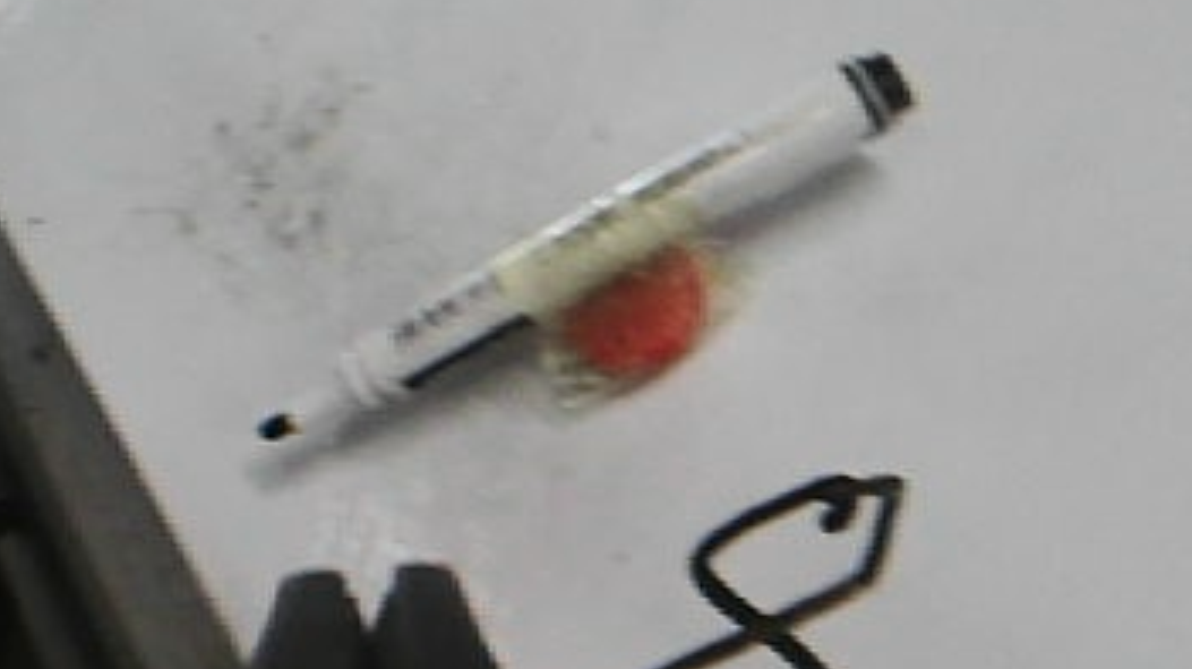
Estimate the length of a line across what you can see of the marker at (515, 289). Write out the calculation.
Actual size ≈ 14.5 cm
Endpoints: (258, 430), (902, 79)
Apparent size = √((902 − 258)² + (430 − 79)²) = 733 px
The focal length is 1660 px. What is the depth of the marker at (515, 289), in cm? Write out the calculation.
Distance from the camera = focal length × actual size / apparent size = 1660 × 14.5 / 733 = 32.8 cm
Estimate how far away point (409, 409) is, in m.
0.34
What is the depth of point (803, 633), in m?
0.28
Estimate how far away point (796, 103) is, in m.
0.32
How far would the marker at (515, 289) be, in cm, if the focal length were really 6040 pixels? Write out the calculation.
Distance from the camera = focal length × actual size / apparent size = 6040 × 14.5 / 733 = 119.5 cm
